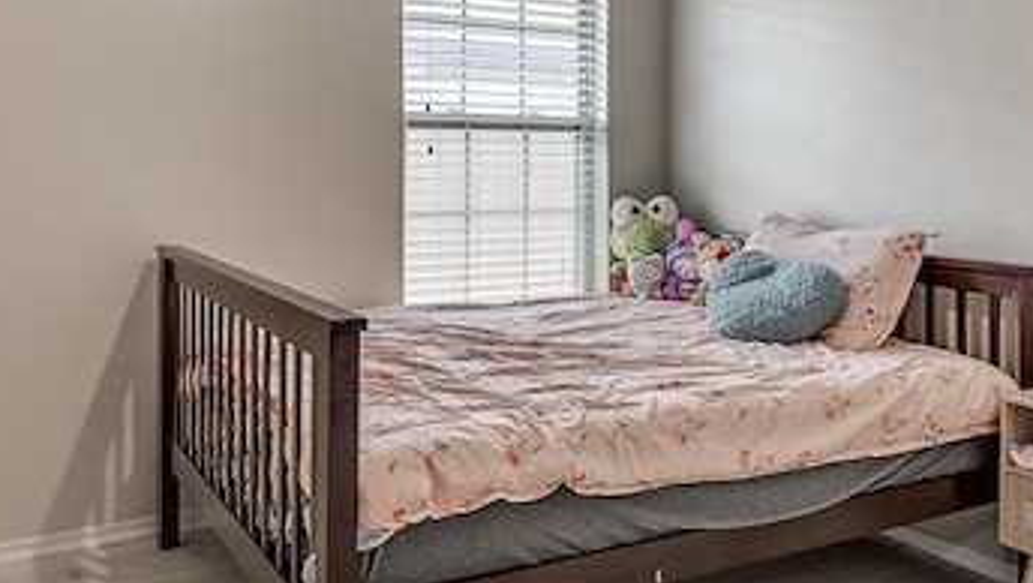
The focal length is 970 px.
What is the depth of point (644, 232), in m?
3.880
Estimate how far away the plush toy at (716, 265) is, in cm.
352.9
